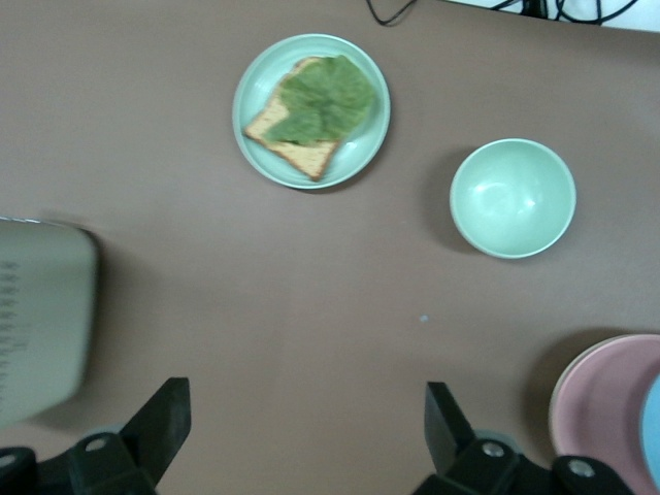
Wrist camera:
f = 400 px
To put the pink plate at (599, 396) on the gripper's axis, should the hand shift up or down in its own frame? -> down
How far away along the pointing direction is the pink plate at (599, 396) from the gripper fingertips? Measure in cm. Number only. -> 27.8
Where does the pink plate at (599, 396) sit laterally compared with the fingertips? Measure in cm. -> right 31.4
